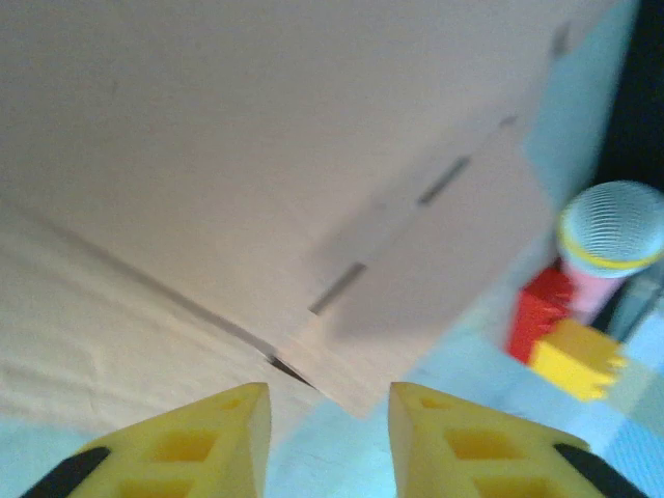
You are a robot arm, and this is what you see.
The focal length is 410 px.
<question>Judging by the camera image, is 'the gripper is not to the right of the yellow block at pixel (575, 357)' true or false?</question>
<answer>true</answer>
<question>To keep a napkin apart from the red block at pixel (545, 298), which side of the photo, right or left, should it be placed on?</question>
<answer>left</answer>
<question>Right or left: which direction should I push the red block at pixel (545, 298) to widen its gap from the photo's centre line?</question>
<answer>right</answer>
